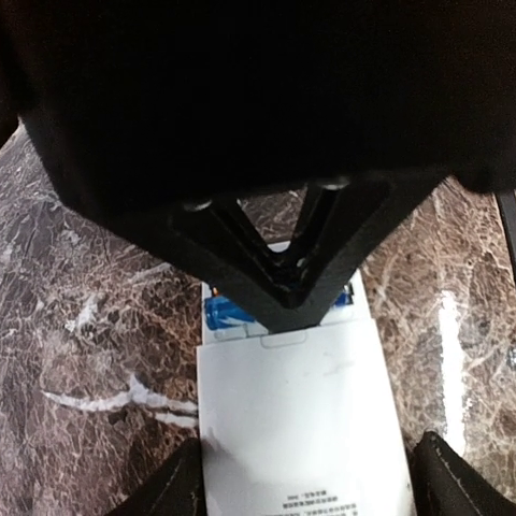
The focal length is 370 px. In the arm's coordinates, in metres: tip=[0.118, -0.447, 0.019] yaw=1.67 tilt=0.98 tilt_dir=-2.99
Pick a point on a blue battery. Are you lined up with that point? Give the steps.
Blue battery: pixel (223, 314)
Spot straight below the gripper: (312, 454)
Error right in the picture: about -0.025 m
Error up in the picture: about 0.040 m
Picture right, in the arm's axes = (cos(yaw), sin(yaw)) = (cos(1.67), sin(1.67)) = (-0.099, 0.995)
Picture up, in the arm's axes = (-sin(yaw), cos(yaw)) = (-0.995, -0.099)
Move = error right * picture right + error up * picture up = -0.025 * (-0.099, 0.995) + 0.040 * (-0.995, -0.099) = (-0.037, -0.029) m
New position = tip + move = (0.118, -0.447) + (-0.037, -0.029) = (0.081, -0.476) m
Distance to move = sqrt((-0.037)^2 + (-0.029)^2) = 0.047 m
Lined up (within 0.02 m)? 0.047 >= 0.02, so no
